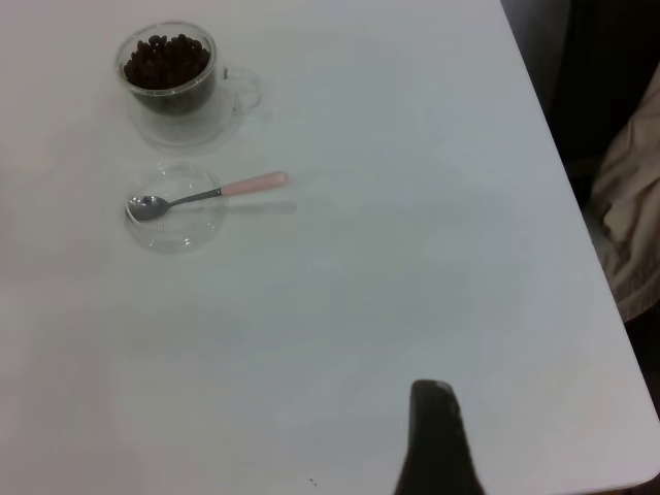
**How far does the spoon located at [206, 194] lie from the point of view of this shot?**
558 mm

**How far does point [131, 452] lie from the point of view of this shot?**
454 mm

**How far does point [308, 121] lie from the point of view of this shot?**
596 mm

**How far does point [91, 89] lie from the point of view of this shot?**
627 mm

**How far does point [624, 415] lie from the point of view of this shot?**
452 mm

**How far does point [282, 167] lie from the point of view of this shot?**
571 mm

**Give the depth of point [201, 293] relative to the camera.**
513 mm

**Could you estimate how far point [309, 100] is from the camera?**
608 mm

